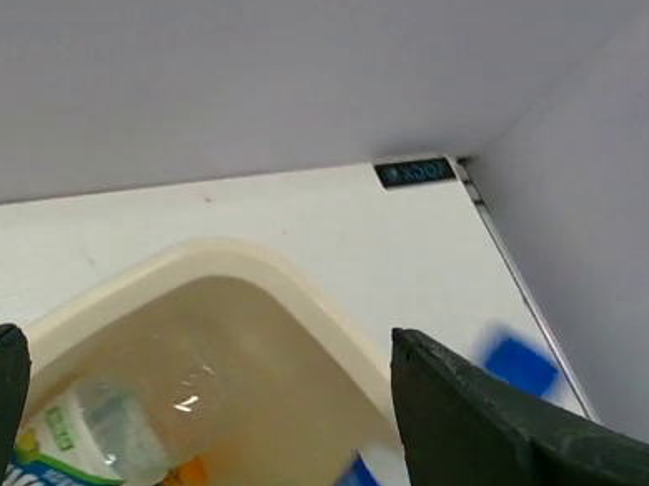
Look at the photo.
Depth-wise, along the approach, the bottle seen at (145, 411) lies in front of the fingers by 7.2 centimetres.
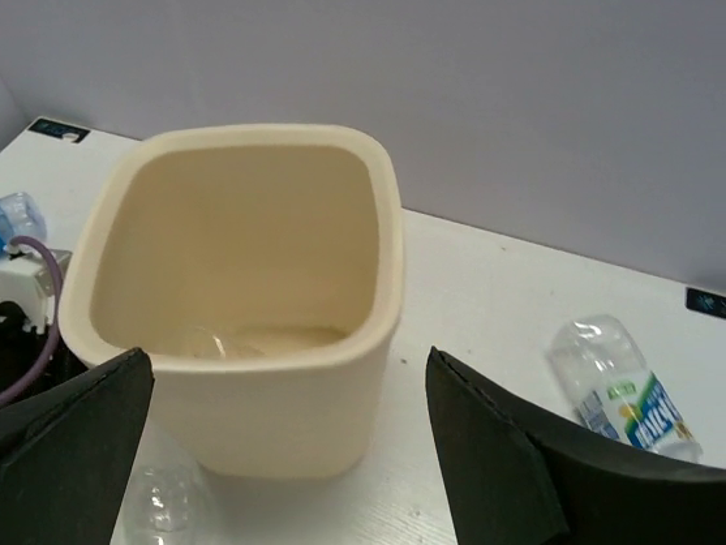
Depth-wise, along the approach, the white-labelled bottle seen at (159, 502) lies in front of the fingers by 8.0 centimetres.
